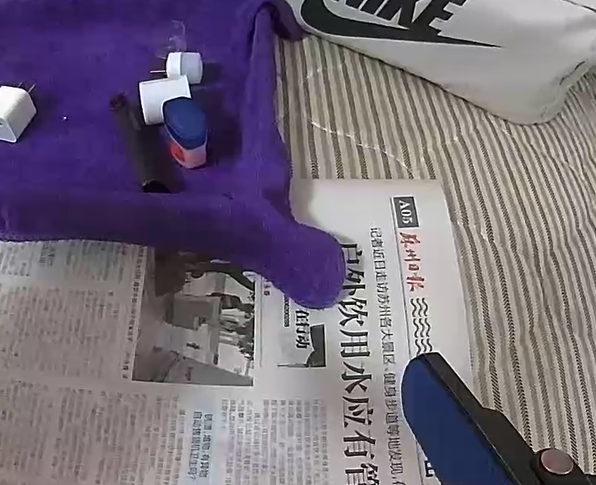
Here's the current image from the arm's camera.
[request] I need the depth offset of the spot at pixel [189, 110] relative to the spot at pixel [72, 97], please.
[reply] -4.0cm
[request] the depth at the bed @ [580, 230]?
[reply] 30.3cm
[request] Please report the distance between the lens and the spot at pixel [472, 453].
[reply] 8.3cm
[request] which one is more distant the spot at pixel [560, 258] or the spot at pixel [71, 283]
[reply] the spot at pixel [560, 258]
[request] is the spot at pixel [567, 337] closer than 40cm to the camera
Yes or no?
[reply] yes
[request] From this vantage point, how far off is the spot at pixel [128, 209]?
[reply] 23.2cm
